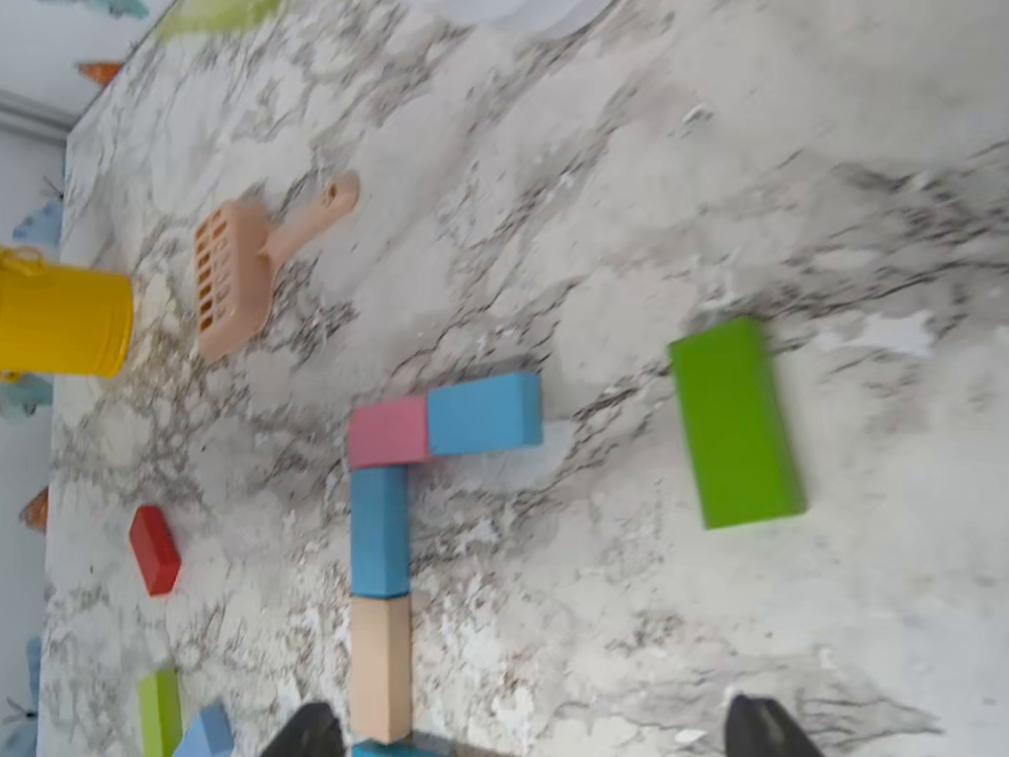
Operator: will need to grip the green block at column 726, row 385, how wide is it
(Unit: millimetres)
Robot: I'd put it at 30 mm.
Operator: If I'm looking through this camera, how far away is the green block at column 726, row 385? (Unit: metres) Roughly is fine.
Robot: The depth is 0.22 m.
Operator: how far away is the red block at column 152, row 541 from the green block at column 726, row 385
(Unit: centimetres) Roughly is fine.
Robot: It comes to 45 cm.
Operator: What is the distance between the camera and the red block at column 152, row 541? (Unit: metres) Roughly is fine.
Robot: Roughly 0.50 m from the viewpoint.
